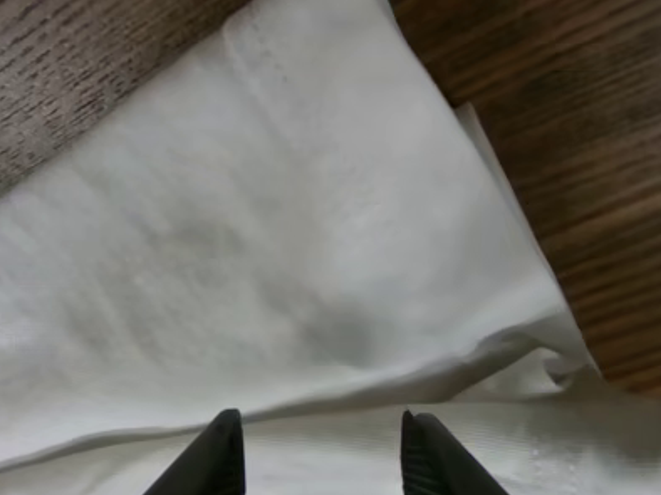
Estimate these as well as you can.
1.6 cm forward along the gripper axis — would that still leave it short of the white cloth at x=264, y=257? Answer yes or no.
Yes.

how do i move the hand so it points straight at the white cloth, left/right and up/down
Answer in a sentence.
Adjust 1.6 cm left and 1.7 cm up.

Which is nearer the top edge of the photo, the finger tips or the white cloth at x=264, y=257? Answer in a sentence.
The white cloth at x=264, y=257 is closer to the top edge than the finger tips.

